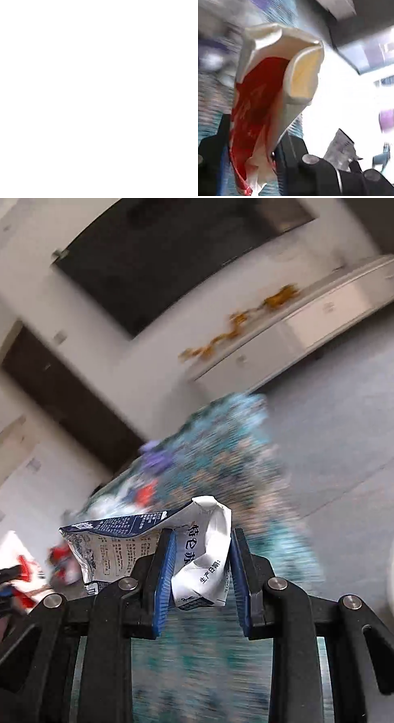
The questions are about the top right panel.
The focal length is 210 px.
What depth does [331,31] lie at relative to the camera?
7.184 ft

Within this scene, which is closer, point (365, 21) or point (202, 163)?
point (202, 163)

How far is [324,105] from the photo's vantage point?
1.665 m

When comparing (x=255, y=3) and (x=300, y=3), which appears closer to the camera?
(x=255, y=3)

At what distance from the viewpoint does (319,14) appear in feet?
6.871

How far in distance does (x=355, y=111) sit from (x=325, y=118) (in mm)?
895

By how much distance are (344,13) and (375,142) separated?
2.043 meters

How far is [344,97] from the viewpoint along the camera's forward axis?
215.9cm

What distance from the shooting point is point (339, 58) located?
7.529 ft

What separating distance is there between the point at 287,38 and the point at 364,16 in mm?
2215

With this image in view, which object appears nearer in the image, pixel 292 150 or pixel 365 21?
pixel 292 150

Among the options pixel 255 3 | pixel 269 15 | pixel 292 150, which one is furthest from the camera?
pixel 269 15

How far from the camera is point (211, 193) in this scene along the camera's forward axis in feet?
0.207

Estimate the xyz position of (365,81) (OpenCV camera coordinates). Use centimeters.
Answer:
(111.6, -22.2, 318.9)

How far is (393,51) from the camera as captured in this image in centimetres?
237.4

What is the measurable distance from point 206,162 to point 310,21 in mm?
1907

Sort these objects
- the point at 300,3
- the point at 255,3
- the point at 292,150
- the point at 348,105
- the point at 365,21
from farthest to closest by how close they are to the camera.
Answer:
the point at 348,105
the point at 365,21
the point at 300,3
the point at 255,3
the point at 292,150

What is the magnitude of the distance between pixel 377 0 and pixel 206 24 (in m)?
2.199

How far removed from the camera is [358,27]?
2.028 meters

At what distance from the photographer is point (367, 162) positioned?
2546mm

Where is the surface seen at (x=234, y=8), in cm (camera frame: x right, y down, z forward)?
(-7.8, -11.7, 24.6)

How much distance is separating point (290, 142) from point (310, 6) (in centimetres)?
203.2

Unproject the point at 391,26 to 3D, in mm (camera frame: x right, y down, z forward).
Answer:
(983, -651, 1833)
